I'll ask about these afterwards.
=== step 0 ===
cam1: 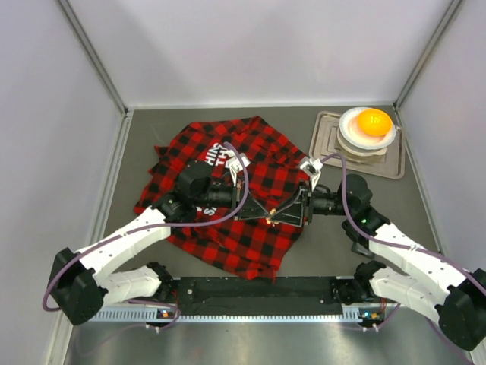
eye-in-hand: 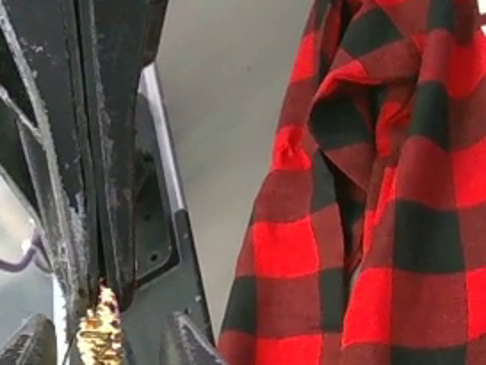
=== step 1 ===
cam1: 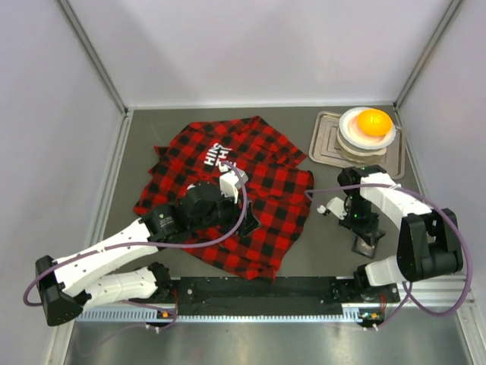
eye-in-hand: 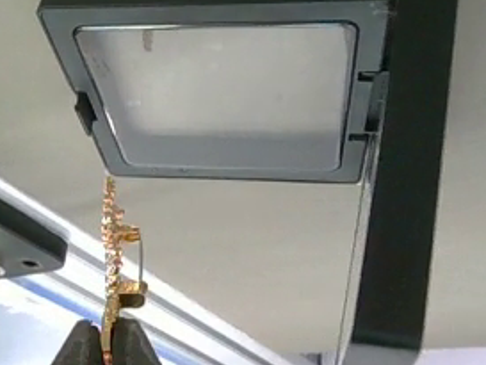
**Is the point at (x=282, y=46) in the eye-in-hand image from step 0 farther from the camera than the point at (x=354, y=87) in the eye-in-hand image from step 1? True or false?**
True

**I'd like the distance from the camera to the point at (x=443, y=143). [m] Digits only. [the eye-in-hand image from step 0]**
0.415

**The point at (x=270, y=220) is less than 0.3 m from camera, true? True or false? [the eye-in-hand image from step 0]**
False

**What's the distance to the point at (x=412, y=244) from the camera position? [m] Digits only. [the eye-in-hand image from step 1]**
0.111

